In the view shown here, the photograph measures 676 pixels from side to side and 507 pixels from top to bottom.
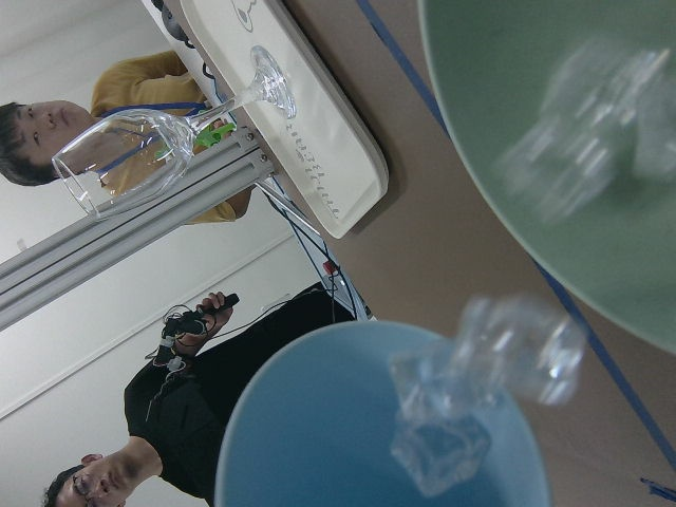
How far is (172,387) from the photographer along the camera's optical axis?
115.2 centimetres

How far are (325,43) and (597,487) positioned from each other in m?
0.364

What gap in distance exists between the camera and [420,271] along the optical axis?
0.409 m

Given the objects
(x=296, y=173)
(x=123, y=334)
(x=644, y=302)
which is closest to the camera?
(x=644, y=302)

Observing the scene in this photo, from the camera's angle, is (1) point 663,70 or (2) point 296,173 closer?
(1) point 663,70

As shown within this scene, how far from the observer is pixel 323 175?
1.571 feet

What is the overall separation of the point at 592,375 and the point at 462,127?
193 millimetres

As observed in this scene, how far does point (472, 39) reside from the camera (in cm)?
14.7

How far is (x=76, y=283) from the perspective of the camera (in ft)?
1.876

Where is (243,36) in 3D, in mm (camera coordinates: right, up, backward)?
(-87, 202, -451)

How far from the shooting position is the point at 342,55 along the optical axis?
31.3 centimetres

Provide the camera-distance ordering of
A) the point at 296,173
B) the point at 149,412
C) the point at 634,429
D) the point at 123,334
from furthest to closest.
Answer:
the point at 123,334 → the point at 149,412 → the point at 296,173 → the point at 634,429

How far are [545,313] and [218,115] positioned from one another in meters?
0.311

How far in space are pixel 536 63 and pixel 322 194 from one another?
369 millimetres

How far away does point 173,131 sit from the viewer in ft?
1.337

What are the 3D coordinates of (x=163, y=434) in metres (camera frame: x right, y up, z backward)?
(-0.401, -0.408, -1.124)

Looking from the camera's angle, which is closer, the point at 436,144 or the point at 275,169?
the point at 436,144

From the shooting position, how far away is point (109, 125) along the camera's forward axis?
1.270 feet

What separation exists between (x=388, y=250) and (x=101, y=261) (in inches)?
13.55

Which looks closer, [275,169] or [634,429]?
[634,429]

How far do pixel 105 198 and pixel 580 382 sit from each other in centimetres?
36.9

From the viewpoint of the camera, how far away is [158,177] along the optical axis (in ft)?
1.357

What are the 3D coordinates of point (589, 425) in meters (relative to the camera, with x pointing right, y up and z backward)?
(0.159, -0.107, -0.310)
